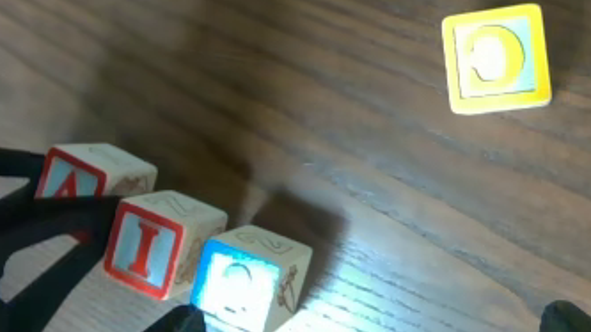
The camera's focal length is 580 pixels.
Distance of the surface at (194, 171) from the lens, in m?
About 0.243 meters from the camera.

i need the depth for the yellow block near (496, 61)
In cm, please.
The camera is 16.4 centimeters from the yellow block near (496, 61).

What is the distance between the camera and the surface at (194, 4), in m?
Roughly 0.239 meters from the viewpoint.

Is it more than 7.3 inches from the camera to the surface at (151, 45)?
yes

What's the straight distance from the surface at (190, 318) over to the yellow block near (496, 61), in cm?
Around 11.8 centimeters, point to point.

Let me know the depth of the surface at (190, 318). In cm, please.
9.1 centimeters.

